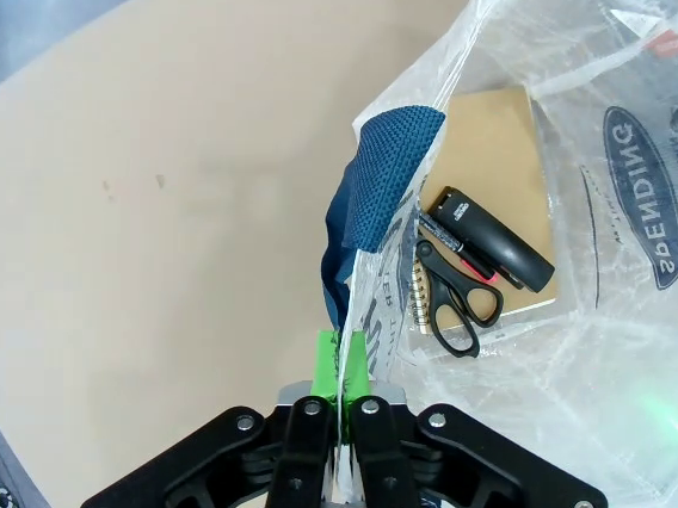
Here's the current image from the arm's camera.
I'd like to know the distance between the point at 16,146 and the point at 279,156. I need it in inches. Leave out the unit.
11.0
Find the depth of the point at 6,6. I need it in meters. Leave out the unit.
0.384
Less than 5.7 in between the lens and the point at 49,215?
no
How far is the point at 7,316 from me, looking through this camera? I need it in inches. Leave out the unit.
14.0
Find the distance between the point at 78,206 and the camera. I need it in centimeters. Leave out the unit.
35.8
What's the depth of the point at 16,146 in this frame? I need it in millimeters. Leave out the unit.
345
